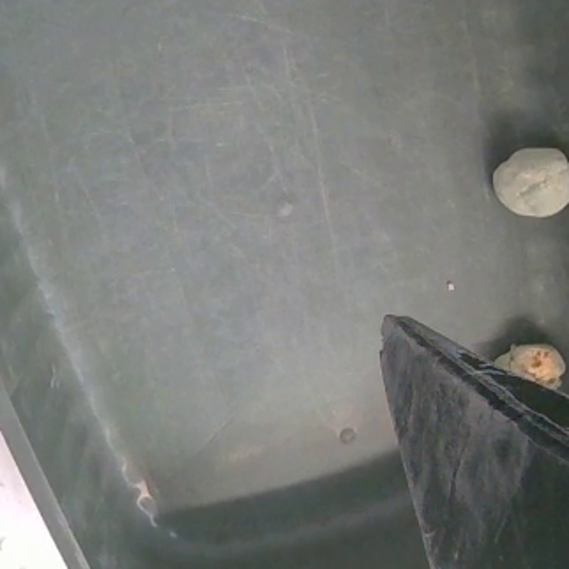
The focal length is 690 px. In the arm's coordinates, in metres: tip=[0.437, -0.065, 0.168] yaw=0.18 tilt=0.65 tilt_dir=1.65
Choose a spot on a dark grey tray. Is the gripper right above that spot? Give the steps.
Dark grey tray: at (200, 80)
Where the gripper would land: (154, 214)
Offset right in the picture ~ 0.019 m
Offset up in the picture ~ 0.055 m
Picture right, in the arm's axes = (cos(yaw), sin(yaw)) = (cos(0.18), sin(0.18)) = (0.984, 0.179)
Picture up, in the arm's axes = (-sin(yaw), cos(yaw)) = (-0.179, 0.984)
Move = offset right * picture right + offset up * picture up = 0.019 * (0.984, 0.179) + 0.055 * (-0.179, 0.984) = (0.009, 0.058) m
New position = tip + move = (0.437, -0.065) + (0.009, 0.058) = (0.446, -0.007) m
Distance to move = sqrt(0.009**2 + 0.058**2) = 0.059 m
Lined up (within 0.02 m)? 0.059 >= 0.02, so no
